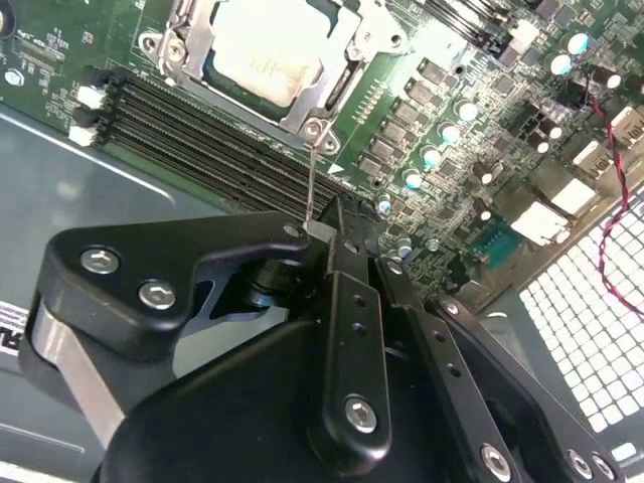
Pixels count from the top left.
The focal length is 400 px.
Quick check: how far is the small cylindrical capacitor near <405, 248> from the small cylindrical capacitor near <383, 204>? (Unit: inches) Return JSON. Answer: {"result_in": 1.2}
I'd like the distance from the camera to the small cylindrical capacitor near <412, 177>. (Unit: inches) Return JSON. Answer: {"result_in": 7.9}
